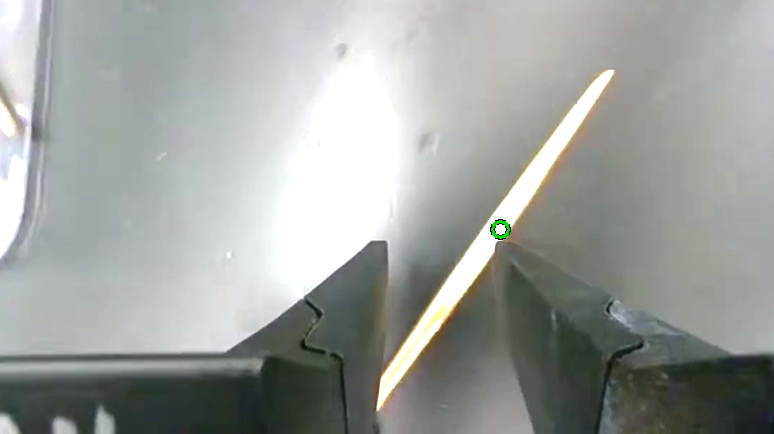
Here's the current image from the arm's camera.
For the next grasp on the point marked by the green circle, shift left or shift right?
right
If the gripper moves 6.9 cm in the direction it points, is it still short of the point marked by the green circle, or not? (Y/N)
N
